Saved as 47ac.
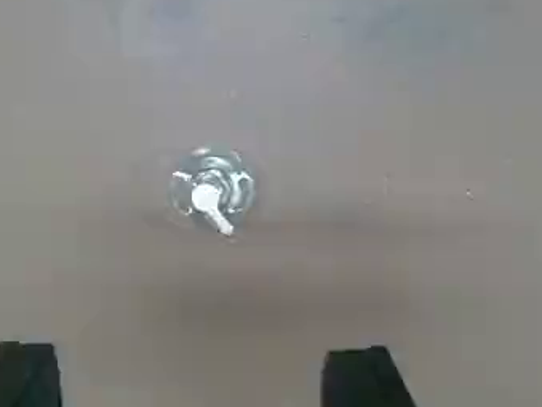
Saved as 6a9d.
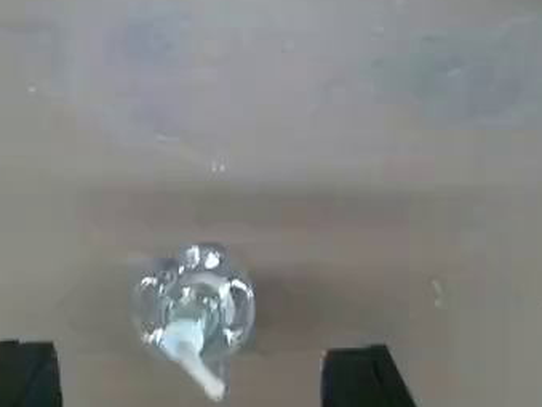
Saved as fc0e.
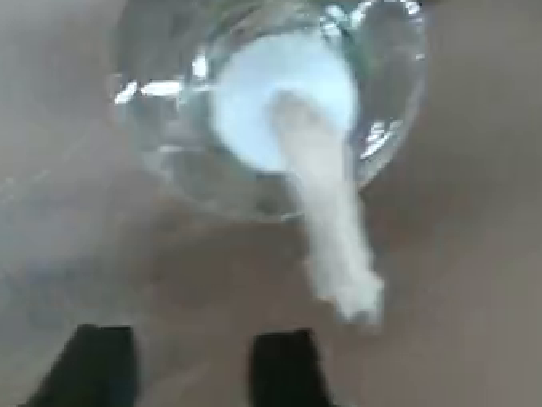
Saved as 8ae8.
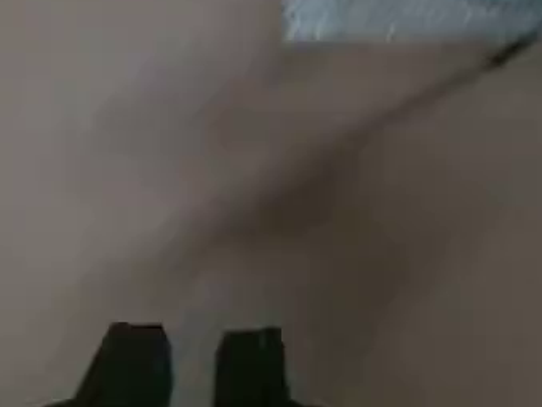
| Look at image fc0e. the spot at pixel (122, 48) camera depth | 183 mm. |
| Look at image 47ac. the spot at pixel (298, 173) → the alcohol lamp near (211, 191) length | 123 mm. |
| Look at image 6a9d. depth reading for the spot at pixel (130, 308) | 435 mm. |
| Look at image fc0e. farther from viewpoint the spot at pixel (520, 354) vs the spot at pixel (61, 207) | The spot at pixel (520, 354). |
